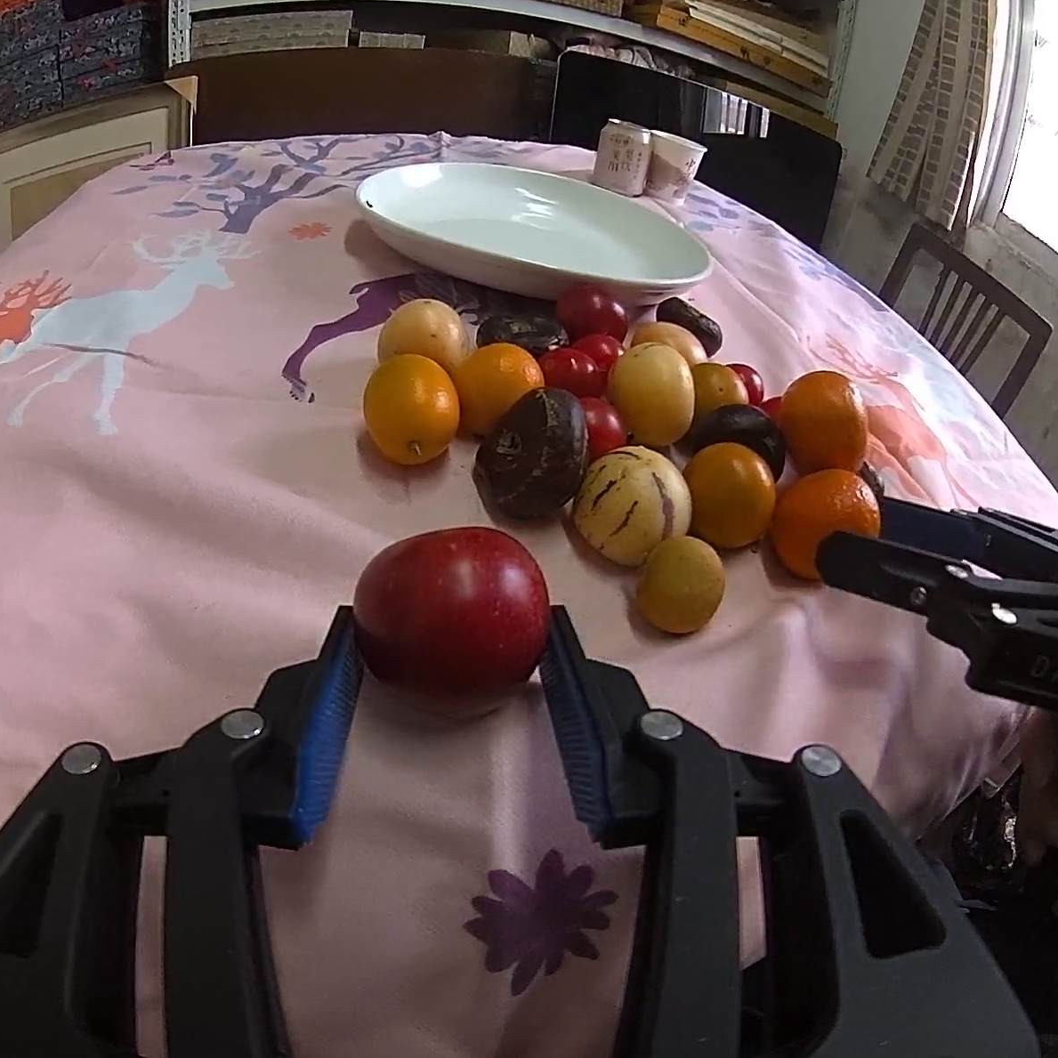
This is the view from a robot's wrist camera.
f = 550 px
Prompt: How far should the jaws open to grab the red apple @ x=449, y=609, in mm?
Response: 39

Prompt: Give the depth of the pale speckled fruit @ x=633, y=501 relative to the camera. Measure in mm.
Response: 163

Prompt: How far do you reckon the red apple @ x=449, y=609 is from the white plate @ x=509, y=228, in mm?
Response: 372

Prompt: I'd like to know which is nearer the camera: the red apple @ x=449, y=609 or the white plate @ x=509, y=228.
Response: red apple

